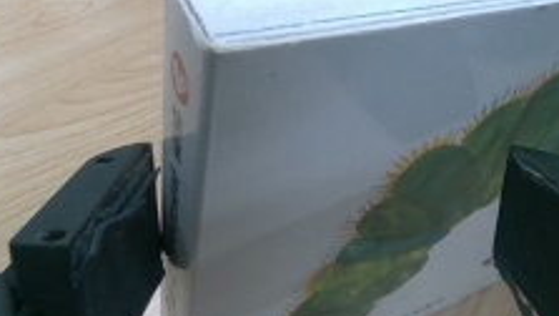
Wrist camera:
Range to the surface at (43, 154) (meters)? Roughly 0.207 m.
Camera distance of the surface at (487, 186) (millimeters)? Somewhere near 126 mm.
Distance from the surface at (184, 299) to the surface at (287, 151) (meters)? ~0.035 m
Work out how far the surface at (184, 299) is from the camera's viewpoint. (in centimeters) Close to 9.4 cm.
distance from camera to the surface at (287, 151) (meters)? 0.078 m or so.
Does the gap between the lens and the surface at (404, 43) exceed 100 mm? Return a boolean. False
